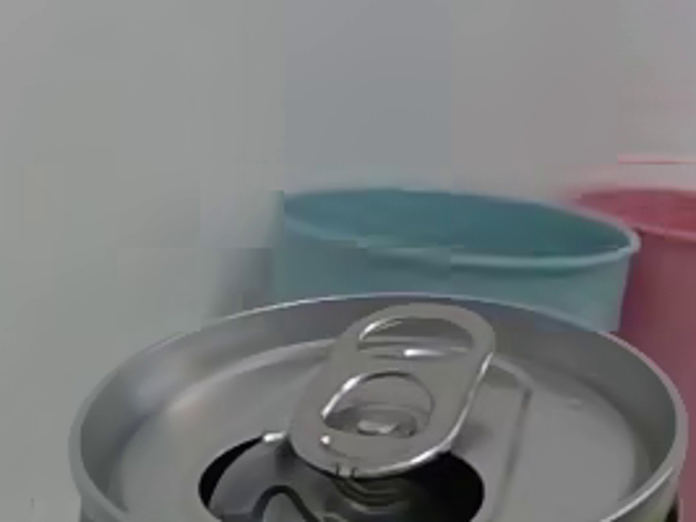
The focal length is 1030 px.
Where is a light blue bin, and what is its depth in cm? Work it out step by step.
Pixel: (342, 241)
Opposite edges: (276, 238), (627, 269)
Span in the image = √((627 - 276)² + (269 - 238)²) = 352 px
Physical span ≈ 14.6 cm
Distance from the camera = focal length · physical span / span in the image = 1030 · 14.6 / 352 = 42.7 cm
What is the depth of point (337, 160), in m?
0.51
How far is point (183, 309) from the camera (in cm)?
49.8
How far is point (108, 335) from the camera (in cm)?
48.5
